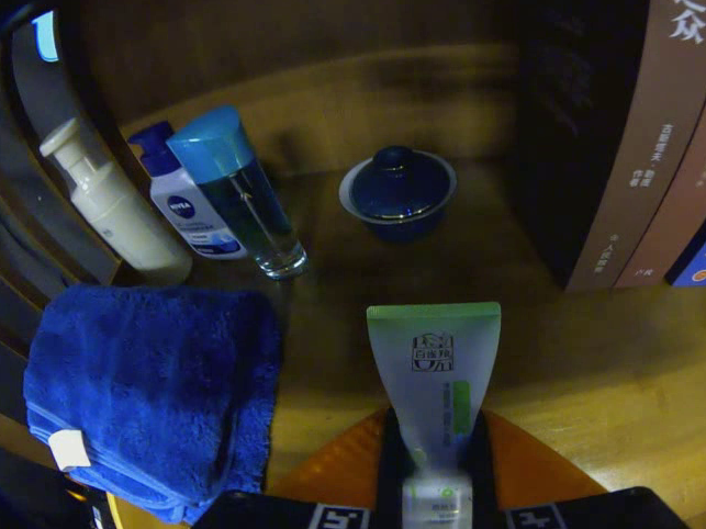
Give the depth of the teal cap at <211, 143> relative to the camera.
Looks like 0.157 m.
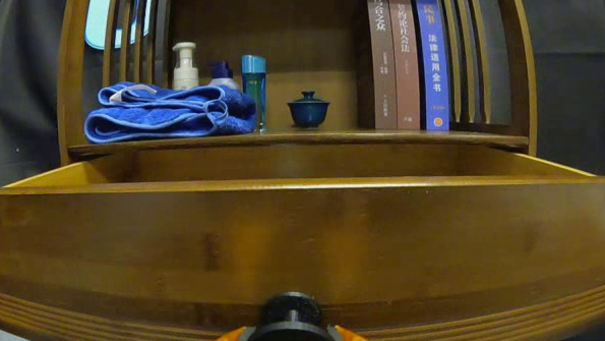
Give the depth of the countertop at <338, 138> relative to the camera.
Looks like 0.319 m.
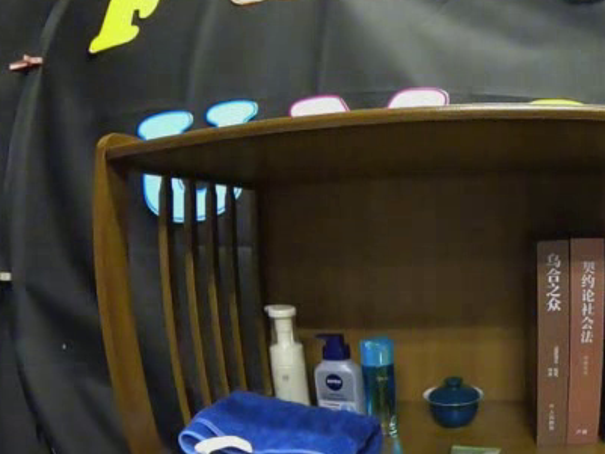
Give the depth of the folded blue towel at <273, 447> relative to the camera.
Looks like 0.426 m.
